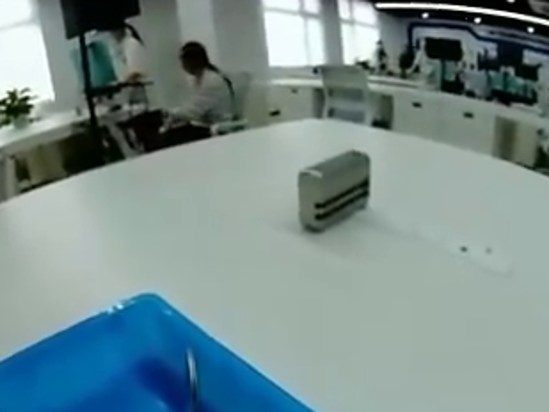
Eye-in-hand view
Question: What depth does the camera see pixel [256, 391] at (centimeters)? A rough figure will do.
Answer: About 15 cm from the camera.

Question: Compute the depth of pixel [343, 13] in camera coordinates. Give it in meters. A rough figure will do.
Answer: Its depth is about 5.94 m.

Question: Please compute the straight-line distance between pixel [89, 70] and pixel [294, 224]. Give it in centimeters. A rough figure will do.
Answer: 168 cm or so.

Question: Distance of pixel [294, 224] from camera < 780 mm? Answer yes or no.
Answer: yes

